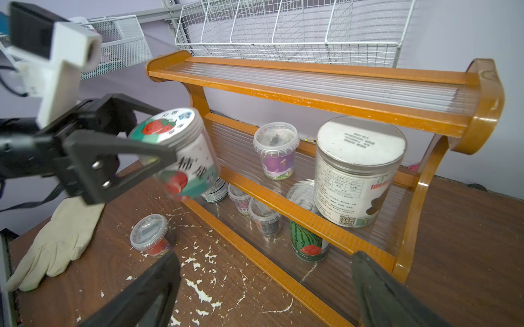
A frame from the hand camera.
hand-frame displacement to the big silver tin near (358, 170): 0.087 meters to the right, 0.003 meters up, 0.085 meters forward
the watermelon-print can near (308, 243) distance (gripper tips): 0.222 meters
the red-fruit-labelled jar near (191, 156) distance (gripper tips): 0.145 meters
